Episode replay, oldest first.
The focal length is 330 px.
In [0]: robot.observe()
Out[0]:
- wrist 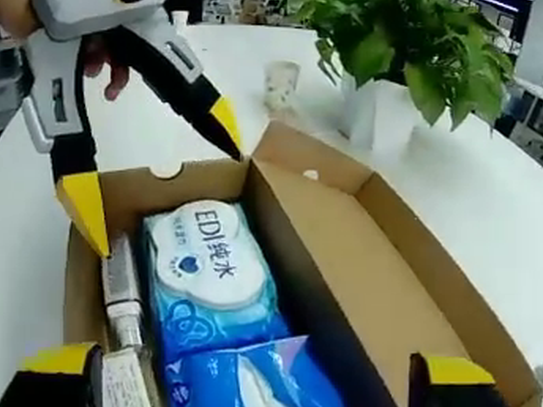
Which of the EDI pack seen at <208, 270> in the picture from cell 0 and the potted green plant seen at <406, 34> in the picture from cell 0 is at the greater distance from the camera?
The potted green plant, by depth.
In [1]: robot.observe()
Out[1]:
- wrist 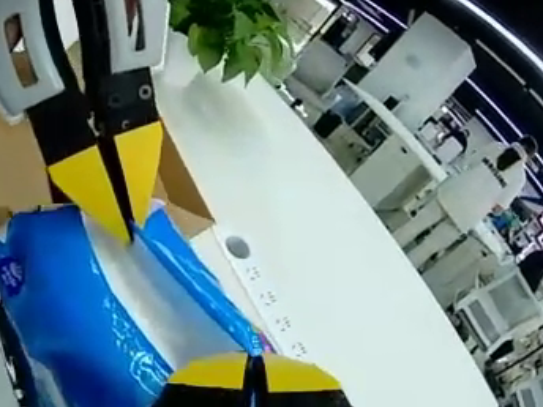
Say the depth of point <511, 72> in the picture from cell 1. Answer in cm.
398.1 centimeters, roughly.
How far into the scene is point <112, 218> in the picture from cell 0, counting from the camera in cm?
Close to 27.3 centimeters.
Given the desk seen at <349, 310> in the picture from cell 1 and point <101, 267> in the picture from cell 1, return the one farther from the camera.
The desk seen at <349, 310> in the picture from cell 1 lies farther out.
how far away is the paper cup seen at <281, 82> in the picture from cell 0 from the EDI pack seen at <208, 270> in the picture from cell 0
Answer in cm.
I get 46.6 centimeters.
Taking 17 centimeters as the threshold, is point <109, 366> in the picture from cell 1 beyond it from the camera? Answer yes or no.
no
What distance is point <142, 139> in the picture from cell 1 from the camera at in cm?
Depth: 11.6 centimeters.
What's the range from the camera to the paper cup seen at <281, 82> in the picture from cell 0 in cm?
Estimated at 59.4 centimeters.
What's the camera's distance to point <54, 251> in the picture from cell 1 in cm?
Estimated at 10.6 centimeters.
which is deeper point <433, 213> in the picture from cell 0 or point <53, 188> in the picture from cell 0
Point <433, 213> in the picture from cell 0, I'd say.
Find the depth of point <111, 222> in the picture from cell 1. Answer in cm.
11.9 centimeters from the camera.
